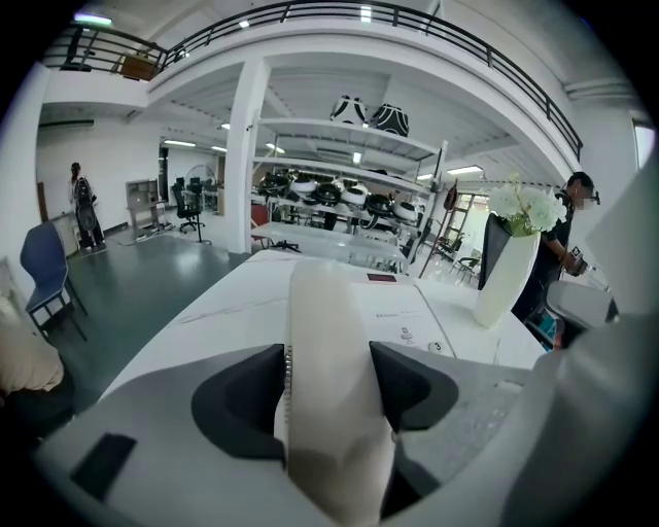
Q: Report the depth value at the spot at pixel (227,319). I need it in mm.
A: 175 millimetres
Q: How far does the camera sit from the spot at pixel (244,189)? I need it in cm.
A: 155.6 centimetres
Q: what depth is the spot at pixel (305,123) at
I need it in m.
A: 1.208 metres
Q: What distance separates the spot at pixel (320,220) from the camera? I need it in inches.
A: 187.4 inches
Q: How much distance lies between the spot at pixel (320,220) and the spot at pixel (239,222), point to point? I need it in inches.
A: 130.6 inches
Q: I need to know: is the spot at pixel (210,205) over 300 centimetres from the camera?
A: yes
